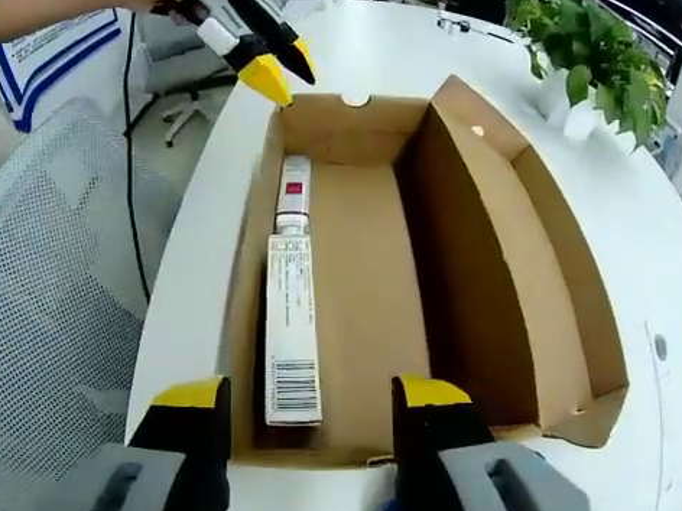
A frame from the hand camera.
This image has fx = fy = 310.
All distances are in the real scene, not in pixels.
est. distance the spot at [554, 217] to the spot at [335, 225] ... 24 cm
the spot at [281, 202] depth ... 26 cm
the spot at [301, 350] or the spot at [335, 223] farther away ... the spot at [335, 223]
